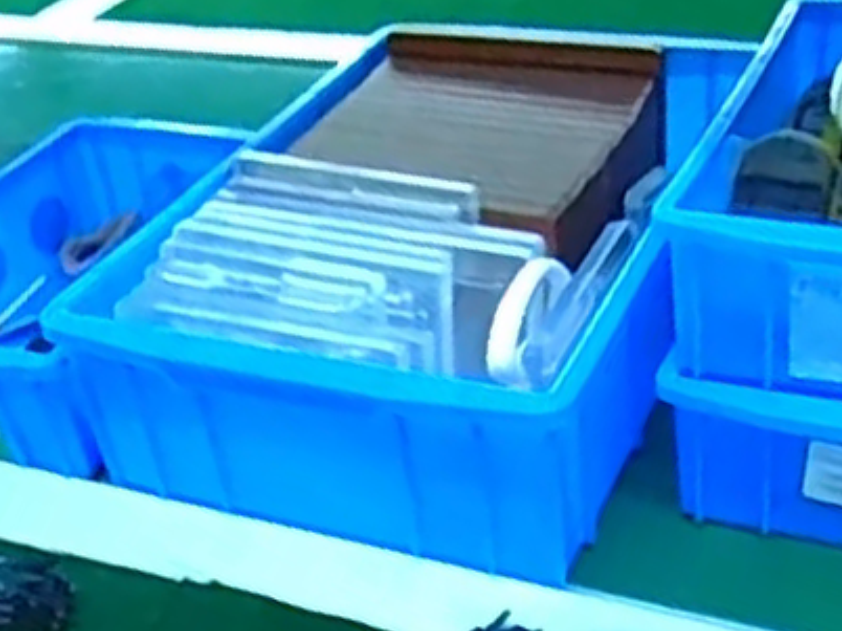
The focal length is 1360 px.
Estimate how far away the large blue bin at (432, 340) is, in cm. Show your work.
Opposite edges: (42, 313), (670, 313)
True size ~ 26.3 cm
Size in the image = 670 - 42 = 628 px
Depth = focal length * true size / size in the image = 1360 * 26.3 / 628 = 57.0 cm
